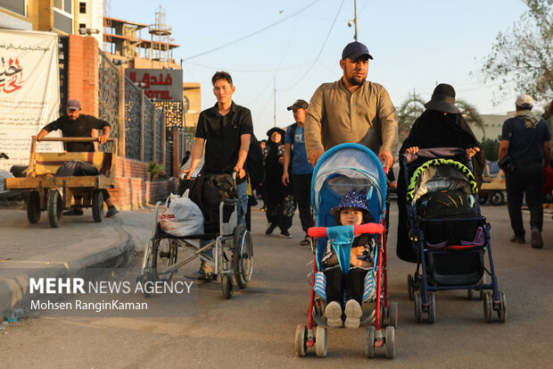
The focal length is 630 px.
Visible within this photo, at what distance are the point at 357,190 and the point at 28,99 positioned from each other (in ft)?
39.2

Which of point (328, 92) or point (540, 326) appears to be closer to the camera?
point (540, 326)

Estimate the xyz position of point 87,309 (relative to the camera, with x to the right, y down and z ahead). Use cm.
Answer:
(-159, 105, 530)

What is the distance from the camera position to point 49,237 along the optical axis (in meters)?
8.52

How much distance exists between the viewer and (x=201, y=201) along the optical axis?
6180 millimetres

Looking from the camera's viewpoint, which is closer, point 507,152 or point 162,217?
point 162,217

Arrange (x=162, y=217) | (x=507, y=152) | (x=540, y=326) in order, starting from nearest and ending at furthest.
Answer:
1. (x=540, y=326)
2. (x=162, y=217)
3. (x=507, y=152)

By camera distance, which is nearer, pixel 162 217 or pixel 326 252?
pixel 326 252

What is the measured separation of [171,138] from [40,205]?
2363 cm

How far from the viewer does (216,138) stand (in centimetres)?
668

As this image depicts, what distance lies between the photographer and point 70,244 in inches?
304

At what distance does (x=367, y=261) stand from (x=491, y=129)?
261 ft

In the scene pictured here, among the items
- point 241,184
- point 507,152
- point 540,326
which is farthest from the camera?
point 507,152

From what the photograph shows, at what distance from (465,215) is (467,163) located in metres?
0.80

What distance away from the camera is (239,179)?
6621mm

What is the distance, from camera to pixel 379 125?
18.7 ft

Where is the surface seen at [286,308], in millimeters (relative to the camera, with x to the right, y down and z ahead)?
(87, 1051, 5316)

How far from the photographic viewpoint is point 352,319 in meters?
3.90

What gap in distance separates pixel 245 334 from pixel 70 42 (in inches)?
465

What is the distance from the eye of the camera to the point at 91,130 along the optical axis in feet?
36.1

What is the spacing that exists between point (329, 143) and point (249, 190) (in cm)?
176

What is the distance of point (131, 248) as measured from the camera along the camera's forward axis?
823cm

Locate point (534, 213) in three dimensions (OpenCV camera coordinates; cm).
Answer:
(389, 44, 946)
